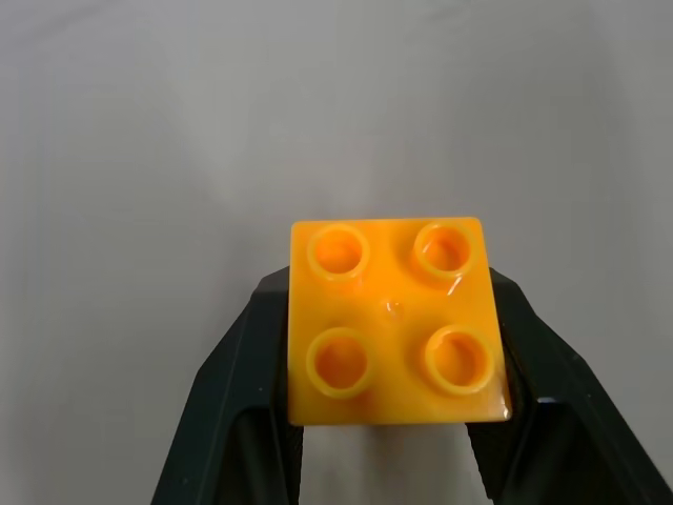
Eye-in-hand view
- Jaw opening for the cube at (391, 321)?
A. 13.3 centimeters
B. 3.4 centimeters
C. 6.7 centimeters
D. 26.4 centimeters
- B.
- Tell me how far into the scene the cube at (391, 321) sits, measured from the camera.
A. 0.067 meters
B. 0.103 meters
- A.
